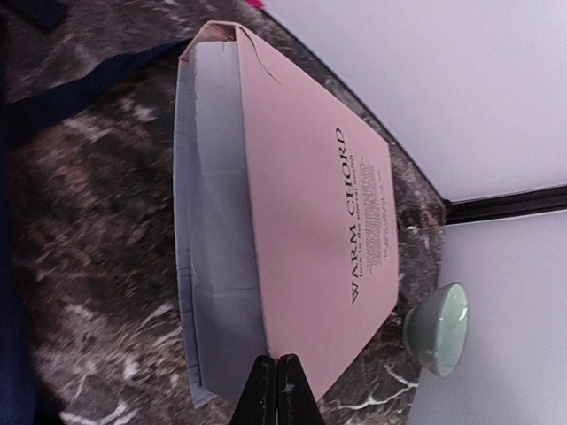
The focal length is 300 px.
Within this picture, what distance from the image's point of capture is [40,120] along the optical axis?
0.456ft

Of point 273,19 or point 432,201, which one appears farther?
point 432,201

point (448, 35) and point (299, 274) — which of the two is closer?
point (299, 274)

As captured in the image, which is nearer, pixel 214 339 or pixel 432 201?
pixel 214 339

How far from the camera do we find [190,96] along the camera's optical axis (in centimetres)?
10.8

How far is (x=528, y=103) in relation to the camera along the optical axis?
0.268 m

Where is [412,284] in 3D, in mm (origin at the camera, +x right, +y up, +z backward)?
(180, -94, -365)

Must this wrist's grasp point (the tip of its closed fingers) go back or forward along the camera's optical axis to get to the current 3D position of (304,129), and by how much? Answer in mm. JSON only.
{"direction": "forward", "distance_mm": 39}

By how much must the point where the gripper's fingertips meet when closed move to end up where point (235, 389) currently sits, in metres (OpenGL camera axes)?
(-0.016, -0.014, -0.007)

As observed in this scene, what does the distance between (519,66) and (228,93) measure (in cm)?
34.1

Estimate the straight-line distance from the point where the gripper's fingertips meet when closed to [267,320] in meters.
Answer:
0.017

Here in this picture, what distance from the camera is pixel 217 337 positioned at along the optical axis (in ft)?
0.337

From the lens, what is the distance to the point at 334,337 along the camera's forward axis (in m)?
0.134

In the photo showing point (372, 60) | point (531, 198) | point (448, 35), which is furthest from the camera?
point (531, 198)

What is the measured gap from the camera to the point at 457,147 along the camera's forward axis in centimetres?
38.7

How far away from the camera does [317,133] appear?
0.143 m

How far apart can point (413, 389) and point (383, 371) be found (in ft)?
0.342

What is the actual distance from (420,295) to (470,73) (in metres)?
0.293

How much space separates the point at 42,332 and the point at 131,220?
88 mm

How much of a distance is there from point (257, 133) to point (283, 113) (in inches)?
0.88

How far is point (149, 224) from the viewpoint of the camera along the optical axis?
17.9 cm

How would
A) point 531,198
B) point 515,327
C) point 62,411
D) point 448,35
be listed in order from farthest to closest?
point 531,198 > point 515,327 > point 448,35 > point 62,411

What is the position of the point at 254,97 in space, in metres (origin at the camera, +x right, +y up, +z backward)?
(-0.008, 0.042, -0.106)

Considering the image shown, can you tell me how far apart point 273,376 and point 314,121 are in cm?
11.3

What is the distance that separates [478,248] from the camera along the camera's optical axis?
0.464 m

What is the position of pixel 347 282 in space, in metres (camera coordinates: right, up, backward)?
(0.037, -0.036, -0.150)

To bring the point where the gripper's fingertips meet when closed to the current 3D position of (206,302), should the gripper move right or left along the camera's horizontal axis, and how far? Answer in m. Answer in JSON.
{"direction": "left", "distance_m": 0.025}
